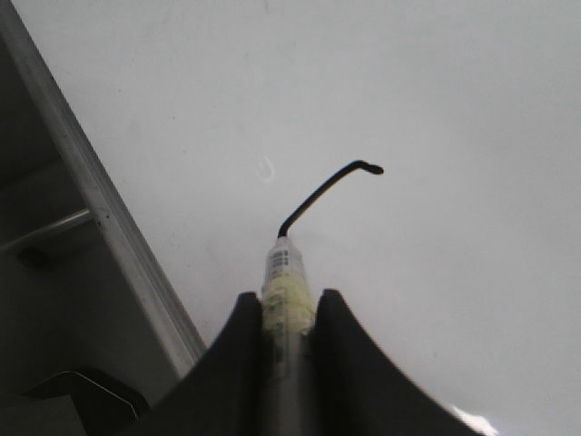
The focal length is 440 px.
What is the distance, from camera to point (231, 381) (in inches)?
2.96

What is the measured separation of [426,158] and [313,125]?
64 millimetres

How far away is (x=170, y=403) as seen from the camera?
2.71 inches

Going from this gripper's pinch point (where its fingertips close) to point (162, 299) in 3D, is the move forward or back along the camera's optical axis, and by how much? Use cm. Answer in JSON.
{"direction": "forward", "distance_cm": 9.5}

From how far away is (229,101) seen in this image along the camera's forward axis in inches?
10.10

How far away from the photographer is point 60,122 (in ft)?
0.816

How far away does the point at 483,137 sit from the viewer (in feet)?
0.809

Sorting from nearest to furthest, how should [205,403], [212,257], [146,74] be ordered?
[205,403] < [212,257] < [146,74]

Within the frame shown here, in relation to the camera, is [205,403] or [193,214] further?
[193,214]

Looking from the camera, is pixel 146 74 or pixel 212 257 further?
pixel 146 74

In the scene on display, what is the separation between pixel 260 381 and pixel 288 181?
0.155m

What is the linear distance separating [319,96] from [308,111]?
0.038 feet

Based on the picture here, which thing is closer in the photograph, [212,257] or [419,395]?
[419,395]

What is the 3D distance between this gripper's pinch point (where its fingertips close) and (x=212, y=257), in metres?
0.113

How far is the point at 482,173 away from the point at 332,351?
0.601 ft

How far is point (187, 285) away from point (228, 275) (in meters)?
0.020

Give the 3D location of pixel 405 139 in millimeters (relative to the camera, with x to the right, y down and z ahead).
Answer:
(61, -38, 246)

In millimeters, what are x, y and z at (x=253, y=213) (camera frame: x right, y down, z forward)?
(-21, 2, 231)

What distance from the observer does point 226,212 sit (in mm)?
232

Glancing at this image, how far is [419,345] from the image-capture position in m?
0.205

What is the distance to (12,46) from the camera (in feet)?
0.900

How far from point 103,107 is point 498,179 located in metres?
0.222

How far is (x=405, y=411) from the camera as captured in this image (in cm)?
6.6

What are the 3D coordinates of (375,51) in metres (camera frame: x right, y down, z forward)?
(0.049, -0.095, 0.270)

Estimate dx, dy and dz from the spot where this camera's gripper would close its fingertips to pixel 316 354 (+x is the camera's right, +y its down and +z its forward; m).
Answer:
(0.004, 0.000, -0.020)

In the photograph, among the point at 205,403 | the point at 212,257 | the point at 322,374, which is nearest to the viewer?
the point at 205,403

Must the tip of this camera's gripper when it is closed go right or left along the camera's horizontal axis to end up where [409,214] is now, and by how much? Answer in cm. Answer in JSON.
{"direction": "right", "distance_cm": 5.9}
